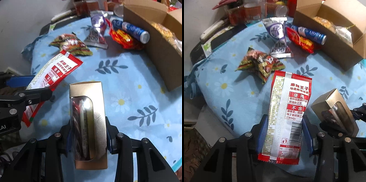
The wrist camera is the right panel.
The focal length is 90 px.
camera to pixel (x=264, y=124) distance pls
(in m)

0.099 m.

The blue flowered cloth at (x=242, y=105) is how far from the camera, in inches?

7.2 in.

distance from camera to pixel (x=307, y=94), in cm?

12.1 cm.

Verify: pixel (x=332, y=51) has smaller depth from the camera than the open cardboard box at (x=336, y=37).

No.

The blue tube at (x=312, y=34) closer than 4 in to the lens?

No.

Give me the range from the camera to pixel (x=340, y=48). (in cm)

17.8 cm.

